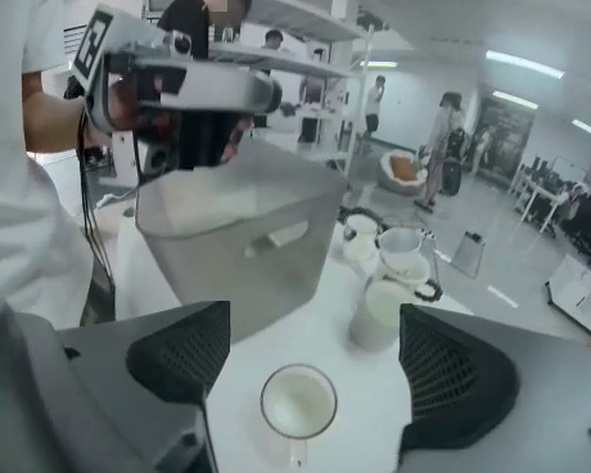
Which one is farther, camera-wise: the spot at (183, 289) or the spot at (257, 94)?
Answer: Of the spot at (183, 289) and the spot at (257, 94), the one farther from the camera is the spot at (183, 289).
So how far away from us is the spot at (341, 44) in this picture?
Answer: Along the camera's viewing axis, the spot at (341, 44) is 161 centimeters out.
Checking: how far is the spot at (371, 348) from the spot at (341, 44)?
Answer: The distance of the spot at (371, 348) from the spot at (341, 44) is about 281 centimeters.
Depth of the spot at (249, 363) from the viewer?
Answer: The spot at (249, 363) has a depth from the camera of 29 centimeters.
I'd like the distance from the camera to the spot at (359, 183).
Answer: The z-distance from the camera to the spot at (359, 183) is 296 centimeters.
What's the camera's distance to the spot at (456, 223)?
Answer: The depth of the spot at (456, 223) is 213 centimeters.
